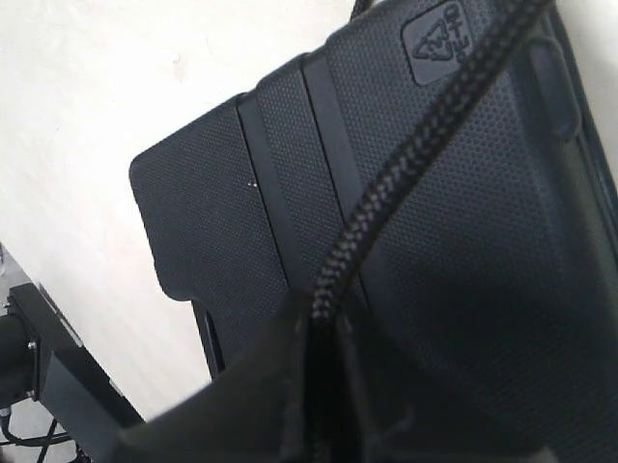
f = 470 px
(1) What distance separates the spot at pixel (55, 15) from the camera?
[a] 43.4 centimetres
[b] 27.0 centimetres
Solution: a
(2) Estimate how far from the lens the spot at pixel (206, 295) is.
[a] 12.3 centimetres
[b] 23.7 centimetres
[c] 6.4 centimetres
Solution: b
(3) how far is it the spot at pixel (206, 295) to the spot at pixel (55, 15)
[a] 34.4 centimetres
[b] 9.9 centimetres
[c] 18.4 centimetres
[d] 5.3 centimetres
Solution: a
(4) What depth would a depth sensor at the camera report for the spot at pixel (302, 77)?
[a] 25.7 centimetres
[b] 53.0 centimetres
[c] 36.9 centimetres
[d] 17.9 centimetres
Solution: d
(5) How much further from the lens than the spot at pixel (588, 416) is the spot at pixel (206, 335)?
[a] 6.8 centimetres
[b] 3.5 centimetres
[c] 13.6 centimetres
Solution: c
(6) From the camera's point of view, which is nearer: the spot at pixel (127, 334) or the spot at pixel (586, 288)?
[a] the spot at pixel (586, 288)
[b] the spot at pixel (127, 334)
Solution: a
